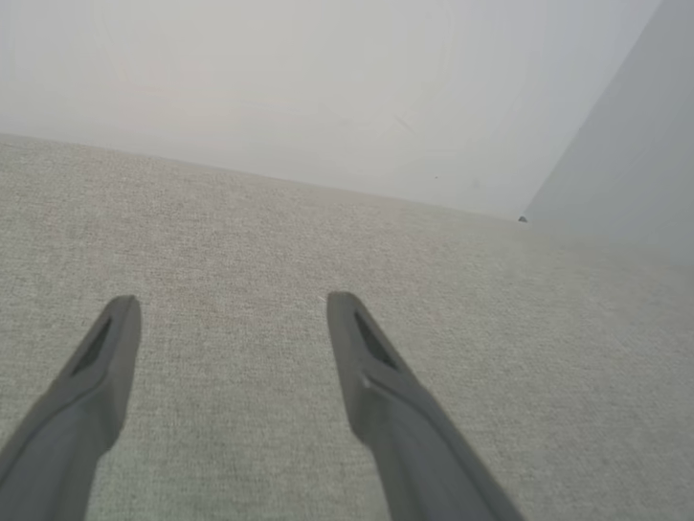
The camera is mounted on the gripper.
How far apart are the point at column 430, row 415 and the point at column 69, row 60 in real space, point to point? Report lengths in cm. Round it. approx 55 cm
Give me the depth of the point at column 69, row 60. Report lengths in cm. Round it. Depth: 46 cm.
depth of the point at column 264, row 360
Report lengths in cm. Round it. Its depth is about 20 cm.
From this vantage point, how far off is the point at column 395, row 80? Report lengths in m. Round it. The camera is 0.59 m from the point at column 395, row 80.
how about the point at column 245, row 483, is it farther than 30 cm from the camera No
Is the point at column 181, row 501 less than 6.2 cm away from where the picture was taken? No
